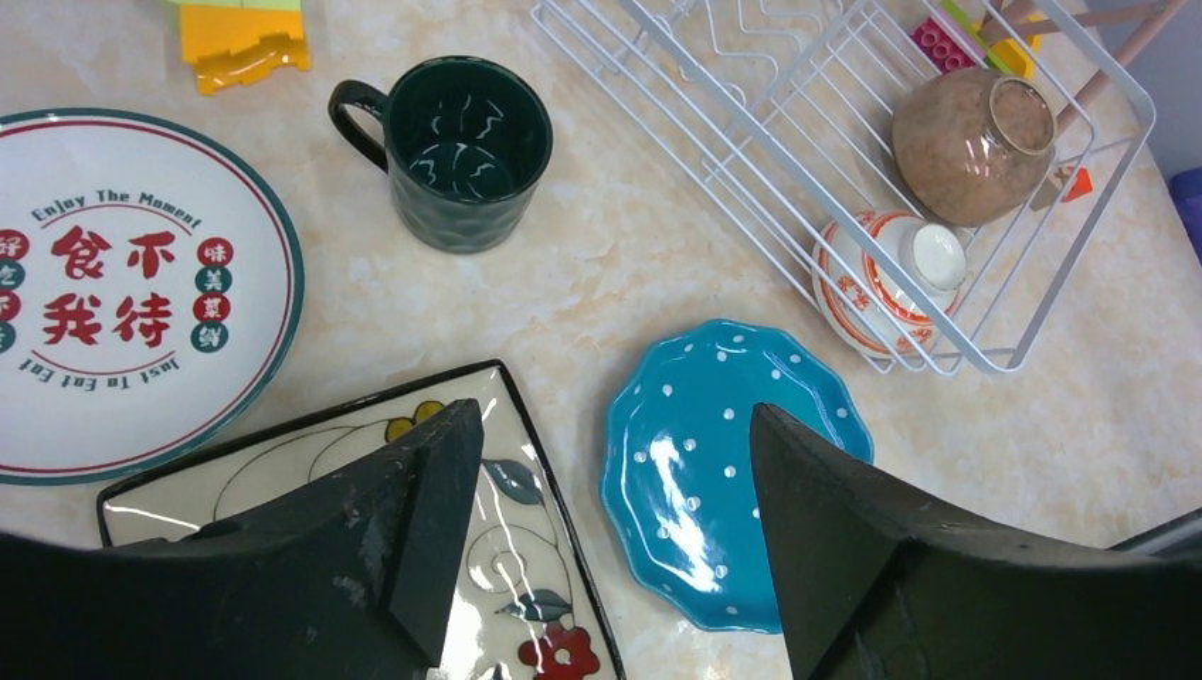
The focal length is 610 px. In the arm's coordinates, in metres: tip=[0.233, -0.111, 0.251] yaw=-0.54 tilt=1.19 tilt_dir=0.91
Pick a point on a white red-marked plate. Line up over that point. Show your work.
White red-marked plate: pixel (152, 275)
Spot straight below the gripper: (497, 483)
Gap right in the picture ~ -0.196 m
Gap up in the picture ~ 0.107 m
Picture right, in the arm's axes = (cos(yaw), sin(yaw)) = (cos(-0.54), sin(-0.54)) = (0.858, -0.514)
Picture up, in the arm's axes = (-sin(yaw), cos(yaw)) = (0.514, 0.858)
Move = gap right * picture right + gap up * picture up = -0.196 * (0.858, -0.514) + 0.107 * (0.514, 0.858) = (-0.113, 0.193) m
Target = tip + move = (0.233, -0.111) + (-0.113, 0.193) = (0.120, 0.082) m
Length of the move = sqrt((-0.113)**2 + 0.193**2) = 0.224 m
Lined up before the move (within 0.02 m)? 0.224 >= 0.02, so no
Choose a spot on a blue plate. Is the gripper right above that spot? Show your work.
Blue plate: pixel (678, 485)
Spot straight below the gripper: (497, 483)
Gap right in the picture ~ 0.115 m
Gap up in the picture ~ 0.003 m
Picture right, in the arm's axes = (cos(yaw), sin(yaw)) = (cos(-0.54), sin(-0.54)) = (0.858, -0.514)
Picture up, in the arm's axes = (-sin(yaw), cos(yaw)) = (0.514, 0.858)
Move = gap right * picture right + gap up * picture up = 0.115 * (0.858, -0.514) + 0.003 * (0.514, 0.858) = (0.100, -0.057) m
Target = tip + move = (0.233, -0.111) + (0.100, -0.057) = (0.333, -0.168) m
Length of the move = sqrt(0.100**2 + (-0.057)**2) = 0.115 m
Lined up (within 0.02 m)? 0.115 >= 0.02, so no
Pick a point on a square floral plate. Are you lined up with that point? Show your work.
Square floral plate: pixel (528, 629)
Spot straight below the gripper: (497, 483)
Gap right in the picture ~ 0.022 m
Gap up in the picture ~ -0.080 m
Picture right, in the arm's axes = (cos(yaw), sin(yaw)) = (cos(-0.54), sin(-0.54)) = (0.858, -0.514)
Picture up, in the arm's axes = (-sin(yaw), cos(yaw)) = (0.514, 0.858)
Move = gap right * picture right + gap up * picture up = 0.022 * (0.858, -0.514) + (-0.080) * (0.514, 0.858) = (-0.022, -0.080) m
Target = tip + move = (0.233, -0.111) + (-0.022, -0.080) = (0.211, -0.191) m
Length of the move = sqrt((-0.022)**2 + (-0.080)**2) = 0.083 m
Lined up (within 0.02 m)? 0.083 >= 0.02, so no
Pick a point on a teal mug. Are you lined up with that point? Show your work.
Teal mug: pixel (461, 156)
Spot straight below the gripper: (497, 483)
Gap right in the picture ~ -0.036 m
Gap up in the picture ~ 0.207 m
Picture right, in the arm's axes = (cos(yaw), sin(yaw)) = (cos(-0.54), sin(-0.54)) = (0.858, -0.514)
Picture up, in the arm's axes = (-sin(yaw), cos(yaw)) = (0.514, 0.858)
Move = gap right * picture right + gap up * picture up = -0.036 * (0.858, -0.514) + 0.207 * (0.514, 0.858) = (0.076, 0.196) m
Target = tip + move = (0.233, -0.111) + (0.076, 0.196) = (0.309, 0.085) m
Length of the move = sqrt(0.076**2 + 0.196**2) = 0.210 m
Lined up (within 0.02 m)? 0.210 >= 0.02, so no
